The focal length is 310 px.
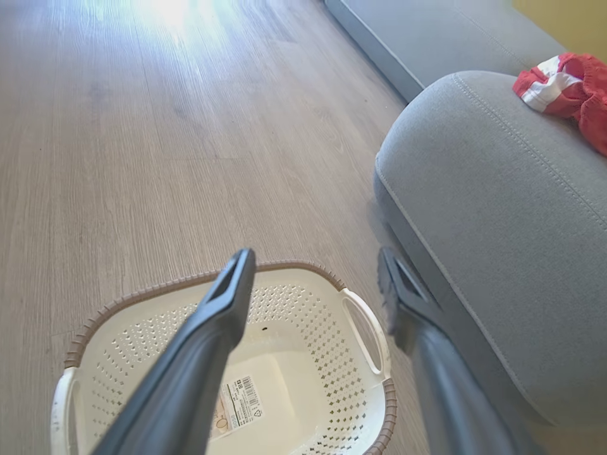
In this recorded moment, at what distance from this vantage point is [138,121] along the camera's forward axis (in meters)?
0.679

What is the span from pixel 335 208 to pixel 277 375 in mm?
370

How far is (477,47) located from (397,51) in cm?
30.7

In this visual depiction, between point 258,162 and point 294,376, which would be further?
point 258,162

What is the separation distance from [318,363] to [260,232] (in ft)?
0.856

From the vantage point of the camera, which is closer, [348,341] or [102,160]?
[348,341]

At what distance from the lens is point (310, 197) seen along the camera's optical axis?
69.5cm

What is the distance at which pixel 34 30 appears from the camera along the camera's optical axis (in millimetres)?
752

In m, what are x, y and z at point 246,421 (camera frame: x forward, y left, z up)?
(0.406, 0.074, -0.250)

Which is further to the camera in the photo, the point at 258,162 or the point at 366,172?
the point at 366,172

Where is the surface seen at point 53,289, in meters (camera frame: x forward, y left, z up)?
(0.450, 0.349, -0.086)

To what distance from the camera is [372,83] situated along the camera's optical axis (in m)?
1.135

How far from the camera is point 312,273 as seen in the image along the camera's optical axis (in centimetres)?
40.2

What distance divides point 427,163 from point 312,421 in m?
0.430

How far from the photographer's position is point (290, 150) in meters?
0.771

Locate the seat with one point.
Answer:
[524, 221]

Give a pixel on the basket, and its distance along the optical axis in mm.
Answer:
(138, 340), 363 mm

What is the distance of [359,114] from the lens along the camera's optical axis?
38.27 inches

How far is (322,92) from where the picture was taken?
3.227ft
